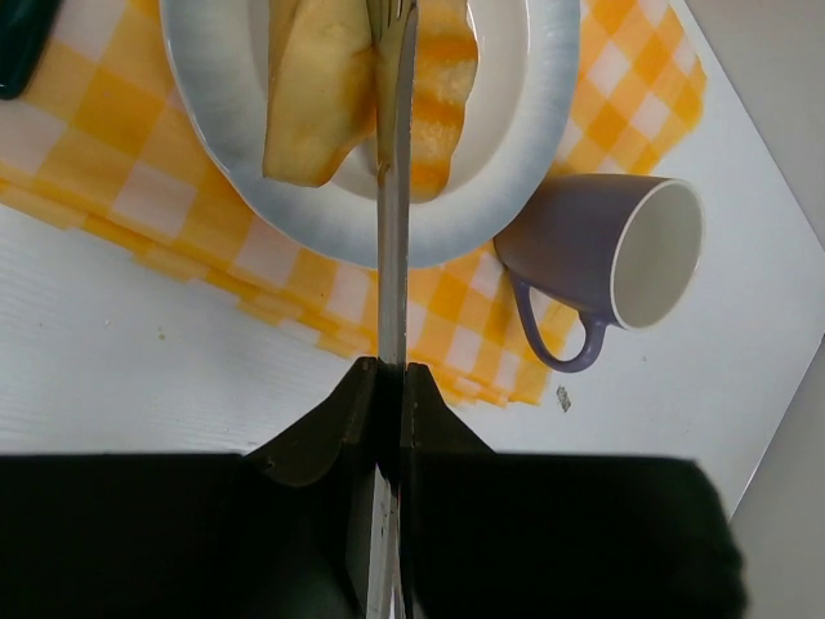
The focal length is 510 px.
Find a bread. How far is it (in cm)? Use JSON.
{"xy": [322, 58], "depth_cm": 13.9}
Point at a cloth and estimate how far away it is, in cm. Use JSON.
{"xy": [105, 157], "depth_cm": 19.5}
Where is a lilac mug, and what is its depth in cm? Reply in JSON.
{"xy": [609, 244], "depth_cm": 24.7}
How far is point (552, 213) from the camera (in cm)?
28.1
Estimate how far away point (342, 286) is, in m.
0.259
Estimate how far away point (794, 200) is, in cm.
56.4
